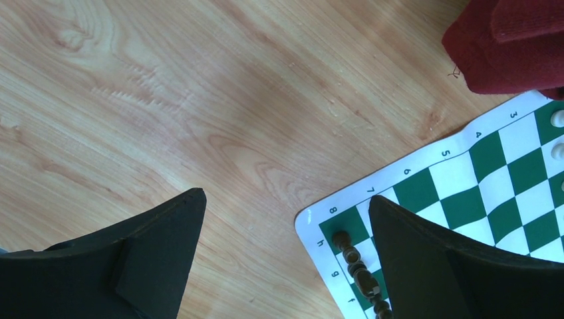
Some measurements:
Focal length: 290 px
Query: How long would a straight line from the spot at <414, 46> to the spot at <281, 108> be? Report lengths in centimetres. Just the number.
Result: 11.8
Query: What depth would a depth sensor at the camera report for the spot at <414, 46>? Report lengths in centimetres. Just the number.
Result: 22.8
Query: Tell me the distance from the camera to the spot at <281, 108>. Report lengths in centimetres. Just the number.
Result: 22.5
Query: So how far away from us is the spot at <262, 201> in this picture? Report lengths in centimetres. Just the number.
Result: 24.2
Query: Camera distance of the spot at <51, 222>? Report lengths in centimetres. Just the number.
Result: 22.0
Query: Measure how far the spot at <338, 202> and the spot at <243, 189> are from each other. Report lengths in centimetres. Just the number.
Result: 8.3
